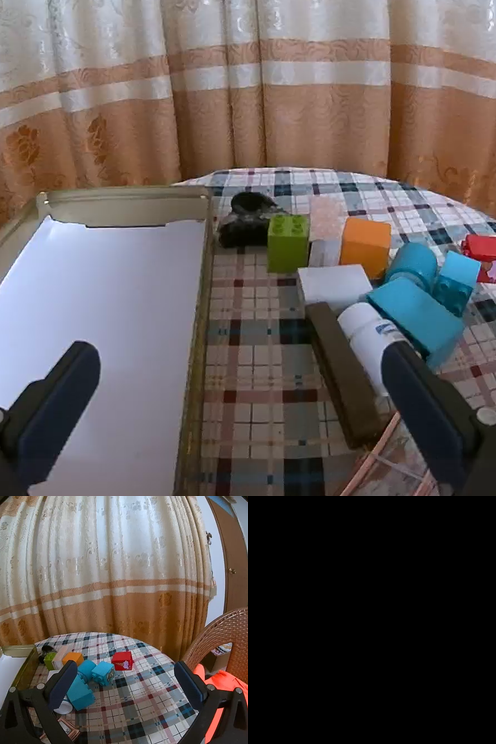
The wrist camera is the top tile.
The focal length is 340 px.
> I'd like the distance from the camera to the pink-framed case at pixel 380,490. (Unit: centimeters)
13.1
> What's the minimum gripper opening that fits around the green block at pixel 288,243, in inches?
1.4
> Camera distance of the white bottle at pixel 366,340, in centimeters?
18.1
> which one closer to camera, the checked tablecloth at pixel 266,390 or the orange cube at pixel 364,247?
checked tablecloth
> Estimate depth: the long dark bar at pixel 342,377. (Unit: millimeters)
172
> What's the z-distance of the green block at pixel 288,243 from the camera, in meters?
0.274
